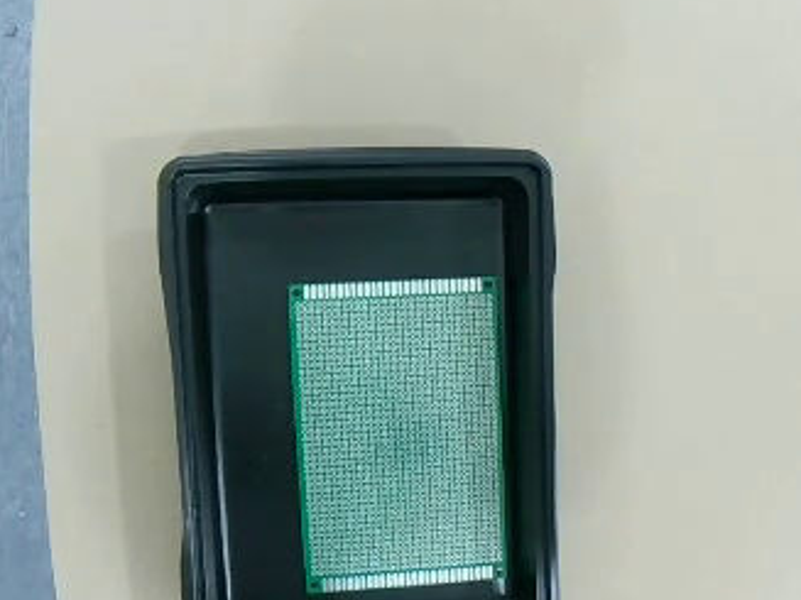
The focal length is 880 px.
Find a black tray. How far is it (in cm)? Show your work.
Location: (253, 226)
Edges: (177, 420), (552, 403)
Apparent span = √((552 − 177)² + (420 − 403)²) = 375 px
Actual span ≈ 13.4 cm
Depth = focal length × actual span / apparent span = 880 × 13.4 / 375 = 31.4 cm
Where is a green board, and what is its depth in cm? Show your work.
Location: (395, 361)
Edges: (393, 283), (407, 586)
Apparent span = √((407 − 393)² + (586 − 283)²) = 303 px
Actual span ≈ 11.8 cm
Depth = focal length × actual span / apparent span = 880 × 11.8 / 303 = 34.3 cm
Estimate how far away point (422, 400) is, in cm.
33.8
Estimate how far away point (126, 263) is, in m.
0.322
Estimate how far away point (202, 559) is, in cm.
30.9
